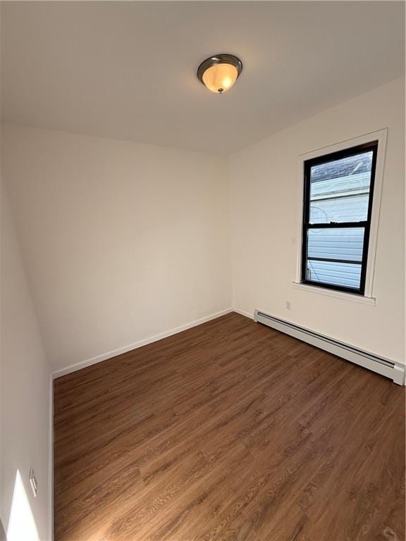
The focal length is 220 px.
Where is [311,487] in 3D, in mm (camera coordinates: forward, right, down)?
(1346, 663, 1329)

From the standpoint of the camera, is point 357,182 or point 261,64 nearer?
point 261,64

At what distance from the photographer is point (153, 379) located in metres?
2.37

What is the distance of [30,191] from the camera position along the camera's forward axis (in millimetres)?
2117

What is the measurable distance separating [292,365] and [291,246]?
1.44 metres

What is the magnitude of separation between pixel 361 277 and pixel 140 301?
260 centimetres

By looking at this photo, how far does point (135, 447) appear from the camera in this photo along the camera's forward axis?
5.43 ft

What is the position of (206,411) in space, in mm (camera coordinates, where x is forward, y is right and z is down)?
(1924, 34, 1239)

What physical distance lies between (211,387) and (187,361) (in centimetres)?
51

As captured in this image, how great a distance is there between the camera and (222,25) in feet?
3.92

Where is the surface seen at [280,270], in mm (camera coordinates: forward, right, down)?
(3045, 1080, -5)

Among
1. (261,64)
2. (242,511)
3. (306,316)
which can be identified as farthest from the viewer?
(306,316)

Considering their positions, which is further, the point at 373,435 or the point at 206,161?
the point at 206,161

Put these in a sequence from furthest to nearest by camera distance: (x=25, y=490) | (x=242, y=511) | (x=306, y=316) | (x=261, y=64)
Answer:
(x=306, y=316)
(x=261, y=64)
(x=242, y=511)
(x=25, y=490)

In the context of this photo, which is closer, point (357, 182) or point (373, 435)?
point (373, 435)

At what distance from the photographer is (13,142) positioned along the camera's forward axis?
2.00 m

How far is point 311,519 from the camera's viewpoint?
1.20 m

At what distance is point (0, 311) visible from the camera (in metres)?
1.18

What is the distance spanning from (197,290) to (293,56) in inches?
108

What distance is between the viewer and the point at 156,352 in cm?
285

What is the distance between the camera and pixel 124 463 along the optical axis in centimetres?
155

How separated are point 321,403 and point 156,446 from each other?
143 centimetres

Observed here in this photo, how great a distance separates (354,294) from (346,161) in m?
1.40
